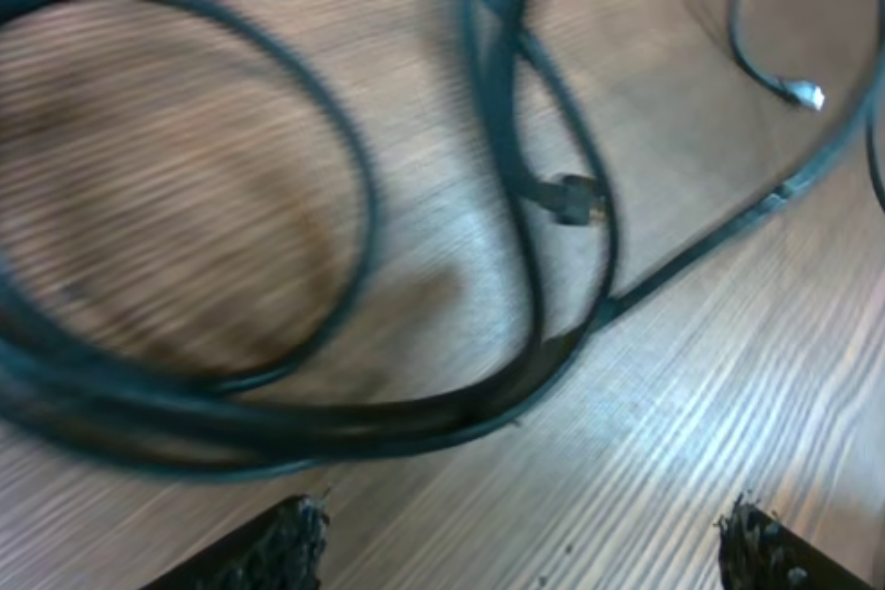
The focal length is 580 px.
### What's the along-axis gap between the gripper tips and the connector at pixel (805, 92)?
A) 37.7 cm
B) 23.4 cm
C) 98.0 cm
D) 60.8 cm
A) 37.7 cm

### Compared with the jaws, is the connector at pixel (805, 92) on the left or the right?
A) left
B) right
B) right

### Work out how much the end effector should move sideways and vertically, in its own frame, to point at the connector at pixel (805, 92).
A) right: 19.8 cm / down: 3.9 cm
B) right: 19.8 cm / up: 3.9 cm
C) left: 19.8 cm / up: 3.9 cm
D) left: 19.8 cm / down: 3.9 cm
B) right: 19.8 cm / up: 3.9 cm

